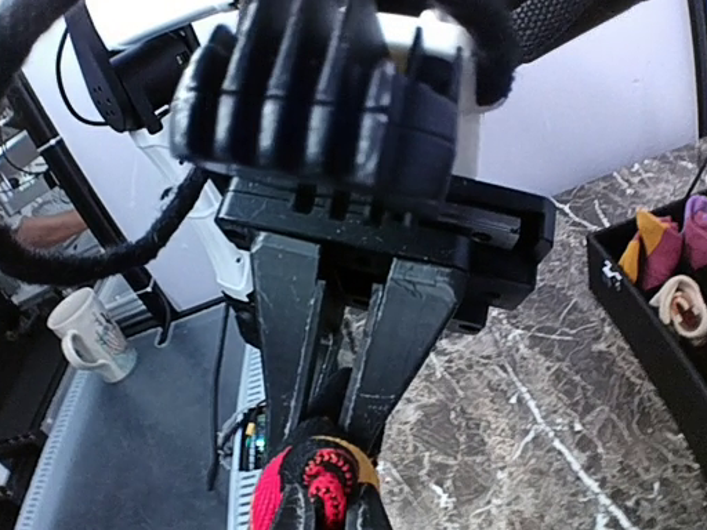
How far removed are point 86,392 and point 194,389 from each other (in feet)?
0.817

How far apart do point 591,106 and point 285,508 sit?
0.760 metres

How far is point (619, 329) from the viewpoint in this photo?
435 millimetres

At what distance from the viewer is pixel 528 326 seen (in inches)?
19.46

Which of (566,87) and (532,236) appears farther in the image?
(566,87)

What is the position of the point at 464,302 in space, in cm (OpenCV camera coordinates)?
(3.9, 1.3, 16.1)

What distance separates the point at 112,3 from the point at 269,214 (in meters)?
0.265

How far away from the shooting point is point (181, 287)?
757 millimetres

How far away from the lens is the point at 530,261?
137 millimetres

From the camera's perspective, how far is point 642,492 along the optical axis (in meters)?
0.305

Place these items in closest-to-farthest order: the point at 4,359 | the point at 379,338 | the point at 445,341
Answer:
the point at 379,338 < the point at 445,341 < the point at 4,359

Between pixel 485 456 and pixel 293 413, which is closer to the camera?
pixel 293 413

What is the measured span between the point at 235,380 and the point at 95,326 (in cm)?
24.2

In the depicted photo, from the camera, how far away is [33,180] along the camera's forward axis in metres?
0.717

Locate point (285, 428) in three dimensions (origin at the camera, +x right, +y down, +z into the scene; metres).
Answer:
(-0.018, 0.044, 0.120)

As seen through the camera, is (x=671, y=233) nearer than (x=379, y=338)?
No

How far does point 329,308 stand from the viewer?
140 mm

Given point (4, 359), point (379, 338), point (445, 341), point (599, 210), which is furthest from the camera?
point (4, 359)

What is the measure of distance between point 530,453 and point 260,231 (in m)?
0.358

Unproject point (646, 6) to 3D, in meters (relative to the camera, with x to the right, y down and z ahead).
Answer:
(0.469, -0.406, 0.573)

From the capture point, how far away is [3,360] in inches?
103.97

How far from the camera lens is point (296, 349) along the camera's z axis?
4.80 inches

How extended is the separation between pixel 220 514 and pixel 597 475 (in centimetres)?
36.3
